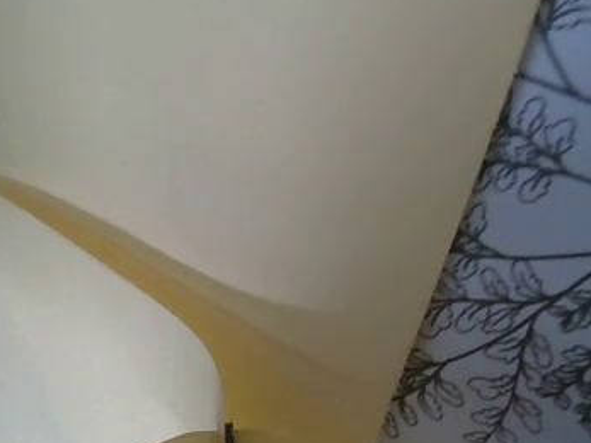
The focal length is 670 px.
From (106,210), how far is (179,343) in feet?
0.085

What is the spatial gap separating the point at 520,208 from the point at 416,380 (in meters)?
0.028

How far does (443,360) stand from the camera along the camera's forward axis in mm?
90

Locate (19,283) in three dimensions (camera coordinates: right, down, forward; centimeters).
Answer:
(-5.6, 1.3, 13.0)

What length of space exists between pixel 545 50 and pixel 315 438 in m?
0.063

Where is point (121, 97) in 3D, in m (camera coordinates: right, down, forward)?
(-0.028, -0.020, 0.103)

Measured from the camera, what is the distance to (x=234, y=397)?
108mm

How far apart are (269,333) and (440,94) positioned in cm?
4.3

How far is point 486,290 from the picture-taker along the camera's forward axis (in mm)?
85

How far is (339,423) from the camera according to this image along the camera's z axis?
10.0cm

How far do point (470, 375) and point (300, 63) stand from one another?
46 mm

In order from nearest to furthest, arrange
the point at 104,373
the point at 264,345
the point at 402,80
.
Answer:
1. the point at 402,80
2. the point at 264,345
3. the point at 104,373

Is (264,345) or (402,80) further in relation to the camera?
(264,345)

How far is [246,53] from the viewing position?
91mm

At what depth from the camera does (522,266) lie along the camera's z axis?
8.2 cm

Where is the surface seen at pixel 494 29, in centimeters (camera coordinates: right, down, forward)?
(2.2, -2.1, 7.5)

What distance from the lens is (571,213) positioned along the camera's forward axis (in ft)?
0.254

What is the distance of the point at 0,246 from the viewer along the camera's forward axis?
0.425ft

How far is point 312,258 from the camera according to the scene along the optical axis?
0.310ft

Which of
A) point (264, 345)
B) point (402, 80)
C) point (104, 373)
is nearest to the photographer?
point (402, 80)

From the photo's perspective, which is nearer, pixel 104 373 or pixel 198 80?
pixel 198 80
